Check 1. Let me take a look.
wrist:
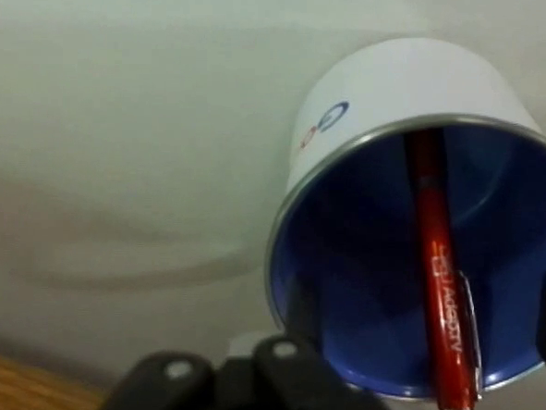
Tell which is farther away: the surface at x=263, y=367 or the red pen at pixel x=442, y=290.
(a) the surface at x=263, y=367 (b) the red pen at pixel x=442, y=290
b
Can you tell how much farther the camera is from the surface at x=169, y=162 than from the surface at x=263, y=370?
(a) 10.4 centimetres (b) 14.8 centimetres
b
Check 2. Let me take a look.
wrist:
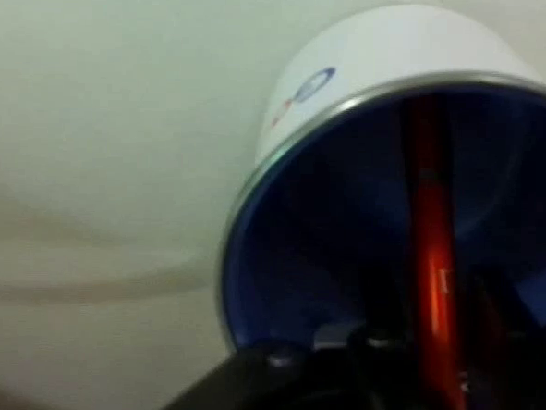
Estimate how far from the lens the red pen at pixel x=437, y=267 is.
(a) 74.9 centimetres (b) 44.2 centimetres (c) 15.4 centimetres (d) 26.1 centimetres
c
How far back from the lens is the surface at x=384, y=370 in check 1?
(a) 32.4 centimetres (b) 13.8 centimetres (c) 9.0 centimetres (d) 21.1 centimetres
d
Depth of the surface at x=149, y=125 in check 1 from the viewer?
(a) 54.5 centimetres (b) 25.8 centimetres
b
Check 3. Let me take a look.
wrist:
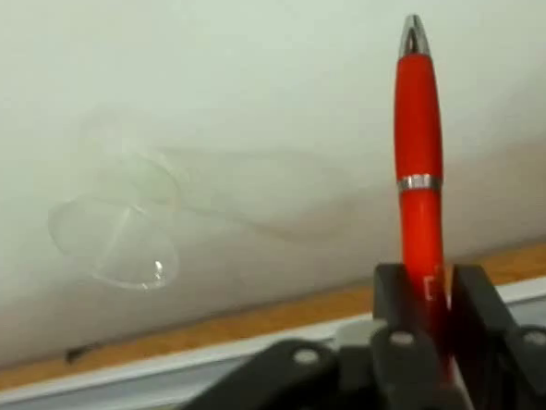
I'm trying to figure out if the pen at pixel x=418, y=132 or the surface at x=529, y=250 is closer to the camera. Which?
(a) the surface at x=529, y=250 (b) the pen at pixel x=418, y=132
b
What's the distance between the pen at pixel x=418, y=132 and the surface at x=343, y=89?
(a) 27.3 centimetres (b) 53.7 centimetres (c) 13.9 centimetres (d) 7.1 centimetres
a
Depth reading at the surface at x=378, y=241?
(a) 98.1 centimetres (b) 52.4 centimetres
b
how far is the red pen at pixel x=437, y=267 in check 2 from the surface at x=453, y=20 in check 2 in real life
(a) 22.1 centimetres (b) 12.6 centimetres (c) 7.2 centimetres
c
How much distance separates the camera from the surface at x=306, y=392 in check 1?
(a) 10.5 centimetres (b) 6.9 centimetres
a
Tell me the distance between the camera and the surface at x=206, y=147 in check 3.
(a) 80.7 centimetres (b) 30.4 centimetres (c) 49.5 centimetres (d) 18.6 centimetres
c
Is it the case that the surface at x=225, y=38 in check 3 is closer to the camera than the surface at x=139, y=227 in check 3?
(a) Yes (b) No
a
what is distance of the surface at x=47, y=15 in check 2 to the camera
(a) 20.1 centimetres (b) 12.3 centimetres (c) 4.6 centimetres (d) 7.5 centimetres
a
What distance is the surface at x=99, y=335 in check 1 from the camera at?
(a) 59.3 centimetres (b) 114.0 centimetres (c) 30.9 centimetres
c
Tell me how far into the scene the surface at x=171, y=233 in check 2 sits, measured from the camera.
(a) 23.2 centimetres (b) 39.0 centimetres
a
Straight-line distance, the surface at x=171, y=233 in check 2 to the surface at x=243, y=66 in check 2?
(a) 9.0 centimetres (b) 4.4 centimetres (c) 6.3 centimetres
c
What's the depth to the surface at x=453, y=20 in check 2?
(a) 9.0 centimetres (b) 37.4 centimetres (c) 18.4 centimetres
c
